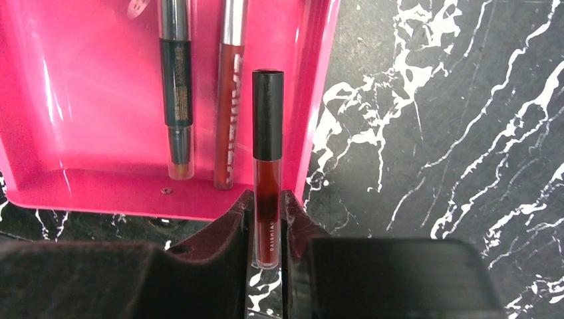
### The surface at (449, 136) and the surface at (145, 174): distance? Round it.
22 cm.

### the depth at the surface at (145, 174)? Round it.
20 cm.

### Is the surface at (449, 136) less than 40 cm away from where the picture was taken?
Yes.

